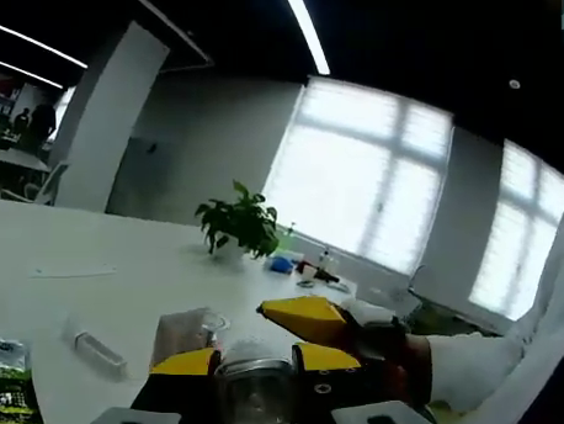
Length of the straight line joining the pale jar located at 182,332 and pixel 329,126 (m)? Format: JSON Answer: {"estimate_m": 2.80}
Let me check the distance from pixel 320,116 to pixel 393,127. Use m. Format: JSON Answer: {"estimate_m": 0.81}
From the camera, how far is pixel 393,127 (m)? Format: JSON Answer: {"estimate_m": 2.53}
Quick sanity check: pixel 320,116 more than 3.7 metres out from the camera? Format: JSON Answer: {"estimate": false}
Next, the distance between pixel 124,95 and pixel 420,285. Use m. Format: JSON Answer: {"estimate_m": 3.80}
Of the pale jar located at 182,332 and pixel 420,285, which sits deeper in the scene? Format: JSON Answer: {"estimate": "pixel 420,285"}
